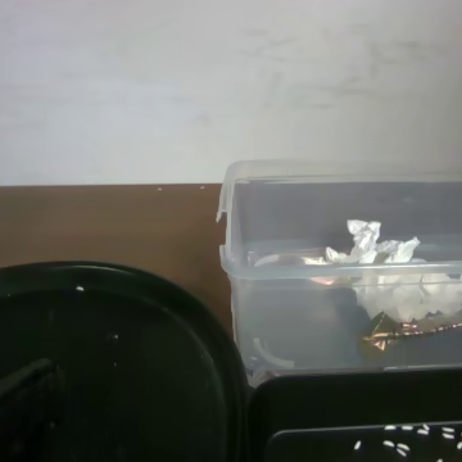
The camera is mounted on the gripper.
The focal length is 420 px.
[request] How far left or right should I steer the arm to line up with the gold-brown wrapper at [457, 326]? Reply in plain English.
[reply] 135 millimeters right or so.
[request] Along the approach vector, what's the offset from the TCP to the gold-brown wrapper at [457, 326]? Reply in plain English.
[reply] I'd say 162 millimeters.
